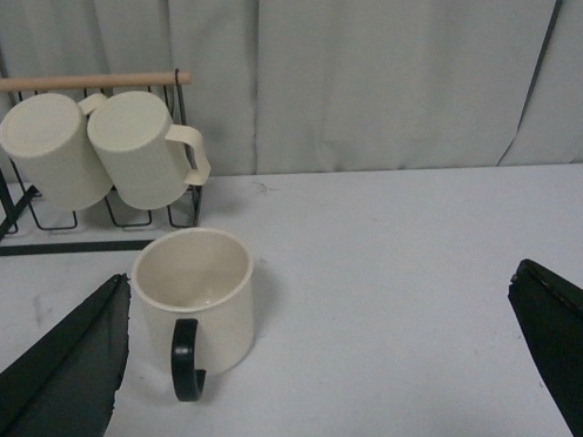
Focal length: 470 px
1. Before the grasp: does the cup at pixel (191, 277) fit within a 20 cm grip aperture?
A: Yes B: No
A
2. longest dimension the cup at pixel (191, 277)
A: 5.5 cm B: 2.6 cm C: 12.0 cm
C
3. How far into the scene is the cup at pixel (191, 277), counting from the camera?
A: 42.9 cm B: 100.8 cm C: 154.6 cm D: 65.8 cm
A
